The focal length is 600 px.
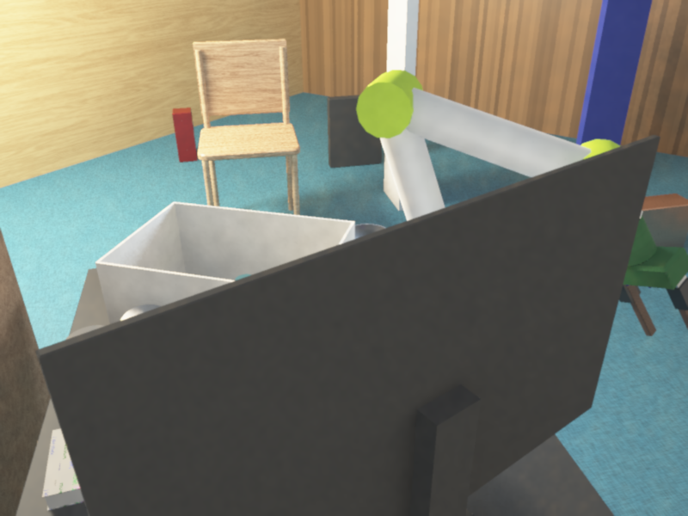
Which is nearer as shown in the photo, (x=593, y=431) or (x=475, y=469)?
(x=475, y=469)

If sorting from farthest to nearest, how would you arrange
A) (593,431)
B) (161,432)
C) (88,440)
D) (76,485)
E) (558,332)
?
(593,431)
(76,485)
(558,332)
(161,432)
(88,440)

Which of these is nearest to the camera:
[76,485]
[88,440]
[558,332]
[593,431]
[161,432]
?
[88,440]

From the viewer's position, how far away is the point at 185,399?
367 millimetres

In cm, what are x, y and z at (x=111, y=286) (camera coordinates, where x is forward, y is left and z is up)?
(100.9, 39.4, -4.9)

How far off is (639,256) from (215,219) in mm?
772

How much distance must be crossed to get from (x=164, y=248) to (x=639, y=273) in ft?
2.796

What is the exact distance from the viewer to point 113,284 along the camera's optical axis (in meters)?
1.005

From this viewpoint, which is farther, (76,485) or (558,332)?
(76,485)

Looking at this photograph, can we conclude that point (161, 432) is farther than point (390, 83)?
No

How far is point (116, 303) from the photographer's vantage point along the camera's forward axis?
1.024 m

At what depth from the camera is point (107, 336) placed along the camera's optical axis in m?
0.318

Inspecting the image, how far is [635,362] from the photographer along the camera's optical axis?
6.604 feet

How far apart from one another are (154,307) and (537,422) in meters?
0.619

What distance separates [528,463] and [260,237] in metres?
0.647

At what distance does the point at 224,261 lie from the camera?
1.244 m

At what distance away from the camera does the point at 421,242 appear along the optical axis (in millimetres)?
445

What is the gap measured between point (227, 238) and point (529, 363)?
74.6cm

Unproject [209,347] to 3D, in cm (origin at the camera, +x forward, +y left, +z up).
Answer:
(36.2, 8.2, -5.4)

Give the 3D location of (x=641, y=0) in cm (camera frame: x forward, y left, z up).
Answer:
(227.0, -113.2, 98.1)

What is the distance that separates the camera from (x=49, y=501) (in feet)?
2.504

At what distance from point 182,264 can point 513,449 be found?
82.1cm

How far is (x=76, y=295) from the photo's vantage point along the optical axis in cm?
241.6
